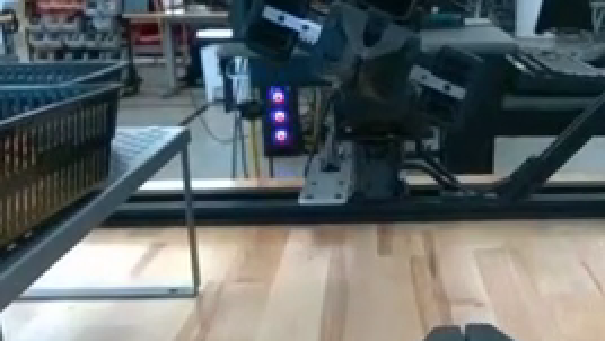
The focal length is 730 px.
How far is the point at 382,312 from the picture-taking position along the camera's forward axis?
21.65 inches

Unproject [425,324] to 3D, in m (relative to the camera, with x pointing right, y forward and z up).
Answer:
(0.091, 0.527, -0.113)

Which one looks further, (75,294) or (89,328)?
(75,294)

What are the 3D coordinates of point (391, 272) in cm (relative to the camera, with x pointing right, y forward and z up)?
(7.8, 62.4, -8.8)

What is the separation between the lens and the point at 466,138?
113.5 cm

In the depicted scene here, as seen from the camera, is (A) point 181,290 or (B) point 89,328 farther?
(A) point 181,290

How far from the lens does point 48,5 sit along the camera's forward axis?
435.8cm

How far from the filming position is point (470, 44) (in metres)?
1.120

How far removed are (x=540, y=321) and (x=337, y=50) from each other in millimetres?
254

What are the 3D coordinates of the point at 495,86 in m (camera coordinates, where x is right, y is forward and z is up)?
(0.297, 1.103, 0.127)

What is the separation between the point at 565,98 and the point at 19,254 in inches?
36.70

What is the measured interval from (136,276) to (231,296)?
0.101 m

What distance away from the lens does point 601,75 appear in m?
1.074

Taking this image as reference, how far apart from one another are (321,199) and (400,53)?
0.251m

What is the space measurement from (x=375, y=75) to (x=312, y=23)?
2.80 inches

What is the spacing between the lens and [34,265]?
0.318m

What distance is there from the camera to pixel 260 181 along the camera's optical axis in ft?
2.878

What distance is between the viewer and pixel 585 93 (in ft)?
3.522

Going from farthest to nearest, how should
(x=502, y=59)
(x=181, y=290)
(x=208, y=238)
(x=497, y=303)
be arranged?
(x=502, y=59) > (x=208, y=238) > (x=181, y=290) > (x=497, y=303)

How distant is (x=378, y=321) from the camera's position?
0.537 meters

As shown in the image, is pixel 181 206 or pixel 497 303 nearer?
pixel 497 303

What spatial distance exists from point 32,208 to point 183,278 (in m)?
0.324

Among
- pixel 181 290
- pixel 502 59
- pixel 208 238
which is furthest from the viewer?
pixel 502 59
